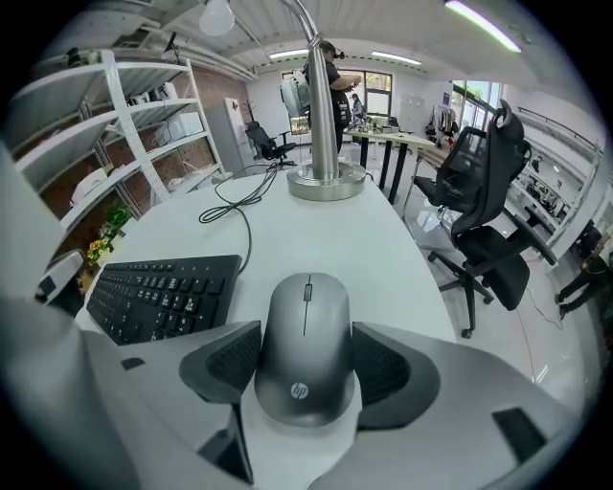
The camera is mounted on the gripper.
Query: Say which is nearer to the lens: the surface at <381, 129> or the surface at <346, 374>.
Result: surface at <346, 374>
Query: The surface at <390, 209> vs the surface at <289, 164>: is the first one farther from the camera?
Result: nope
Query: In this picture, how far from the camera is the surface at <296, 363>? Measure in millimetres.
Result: 75
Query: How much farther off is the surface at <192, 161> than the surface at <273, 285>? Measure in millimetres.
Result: 1537
